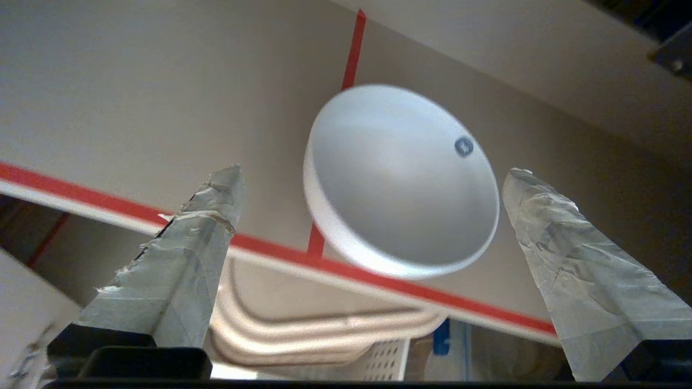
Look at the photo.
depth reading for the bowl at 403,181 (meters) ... 0.240
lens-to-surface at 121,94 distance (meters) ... 0.217
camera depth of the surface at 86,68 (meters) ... 0.216
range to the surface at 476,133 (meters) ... 0.334
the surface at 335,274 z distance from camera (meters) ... 0.216
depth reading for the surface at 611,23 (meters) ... 0.322
